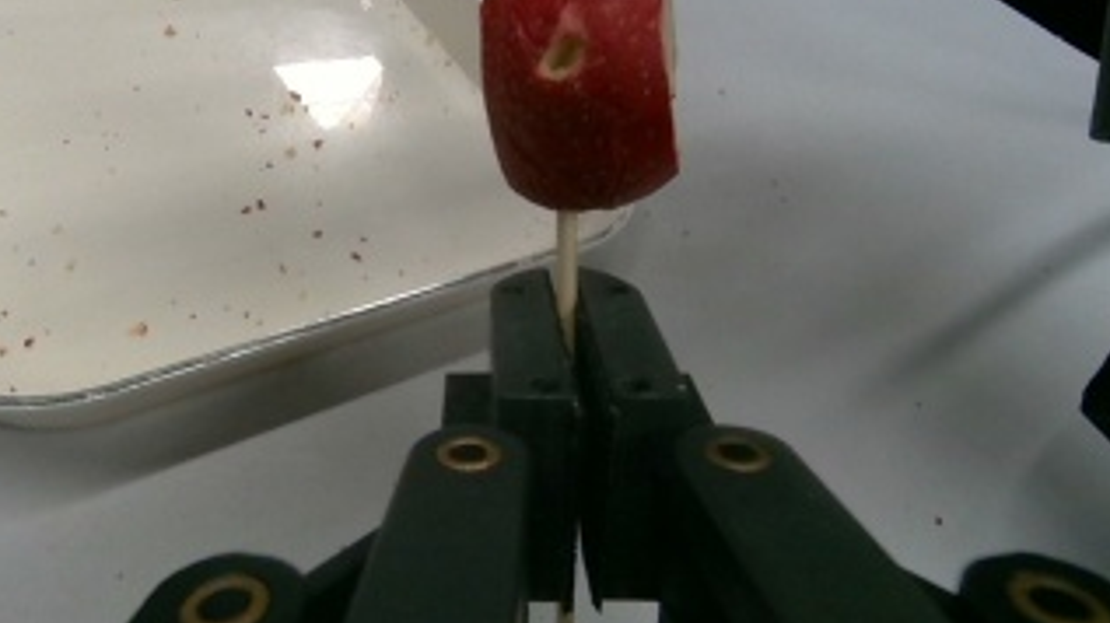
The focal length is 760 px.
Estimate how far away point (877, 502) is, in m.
0.155
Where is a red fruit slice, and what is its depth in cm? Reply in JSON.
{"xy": [576, 8], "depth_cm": 7.5}
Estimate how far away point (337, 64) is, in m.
0.200
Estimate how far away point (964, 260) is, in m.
0.221
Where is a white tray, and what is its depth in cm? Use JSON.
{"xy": [148, 141], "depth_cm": 16.4}
